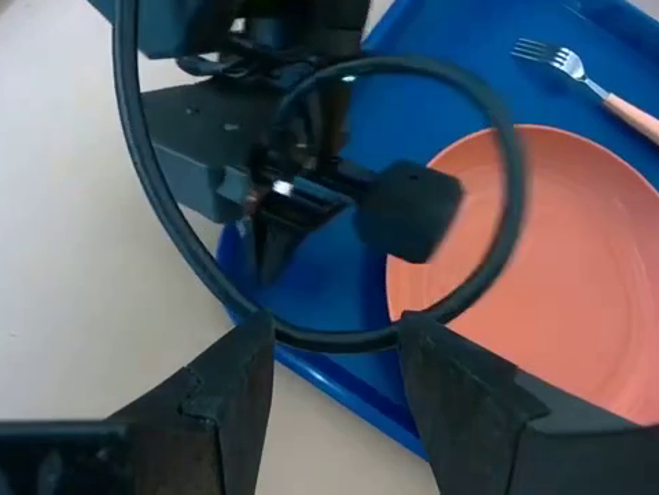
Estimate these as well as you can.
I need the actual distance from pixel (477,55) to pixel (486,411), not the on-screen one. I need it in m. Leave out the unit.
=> 0.410
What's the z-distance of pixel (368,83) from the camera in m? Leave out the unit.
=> 0.379
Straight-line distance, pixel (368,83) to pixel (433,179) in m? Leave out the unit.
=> 0.206
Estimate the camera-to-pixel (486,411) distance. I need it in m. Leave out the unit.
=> 0.067
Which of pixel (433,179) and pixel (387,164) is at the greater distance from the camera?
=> pixel (387,164)
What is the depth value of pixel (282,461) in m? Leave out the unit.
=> 0.294
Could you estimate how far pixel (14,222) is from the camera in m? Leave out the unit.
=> 0.294
